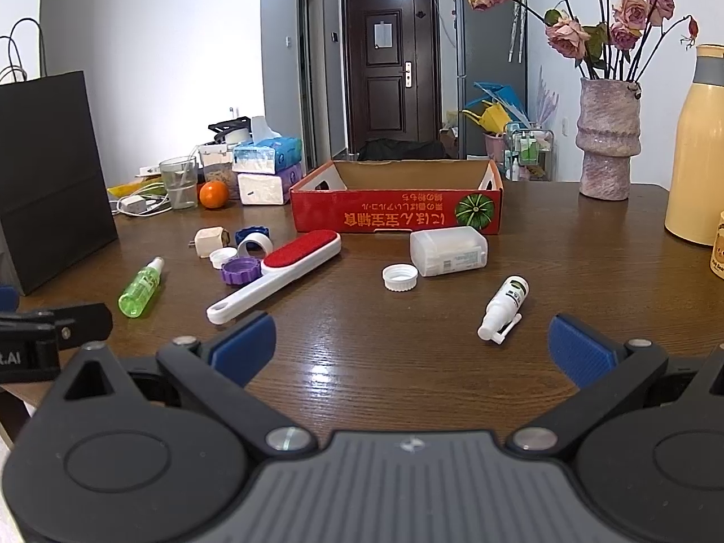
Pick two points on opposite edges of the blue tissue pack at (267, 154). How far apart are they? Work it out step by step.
True size ≈ 7.1 cm
Edge pixels: (267, 139), (267, 174)
Size in the image = 174 − 139 = 35 px
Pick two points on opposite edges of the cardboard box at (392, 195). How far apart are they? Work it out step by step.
True size ≈ 32.8 cm
Edge pixels: (291, 195), (501, 197)
Size in the image = √((501 − 291)² + (197 − 195)²) = 210 px
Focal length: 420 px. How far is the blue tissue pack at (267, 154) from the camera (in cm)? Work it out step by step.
Distance = focal length × true size ÷ size in the image = 420 × 7.1 ÷ 35 = 85.2 cm
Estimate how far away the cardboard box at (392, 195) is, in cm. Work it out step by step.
Distance = focal length × true size ÷ size in the image = 420 × 32.8 ÷ 210 = 65.6 cm
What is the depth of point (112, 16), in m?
2.779
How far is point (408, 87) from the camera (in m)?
5.030
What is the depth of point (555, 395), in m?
0.308
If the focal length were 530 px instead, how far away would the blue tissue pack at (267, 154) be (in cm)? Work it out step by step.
Distance = focal length × true size ÷ size in the image = 530 × 7.1 ÷ 35 = 107.5 cm
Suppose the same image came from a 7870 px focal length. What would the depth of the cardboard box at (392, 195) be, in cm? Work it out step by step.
Distance = focal length × true size ÷ size in the image = 7870 × 32.8 ÷ 210 = 1229.2 cm
